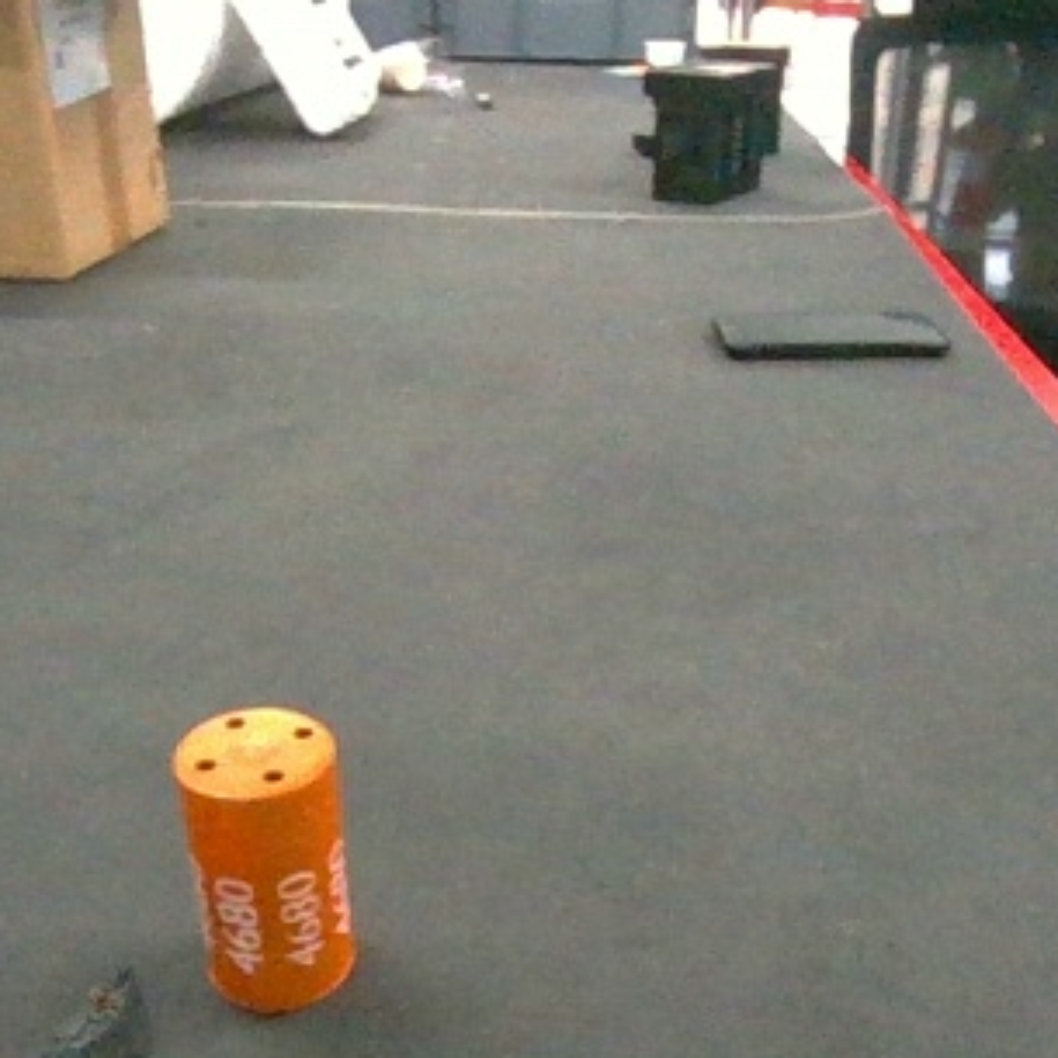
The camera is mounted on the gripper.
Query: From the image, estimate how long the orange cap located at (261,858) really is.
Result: 0.092 m.
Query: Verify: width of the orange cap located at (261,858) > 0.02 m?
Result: Yes.
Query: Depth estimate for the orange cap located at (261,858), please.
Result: 0.383 m.
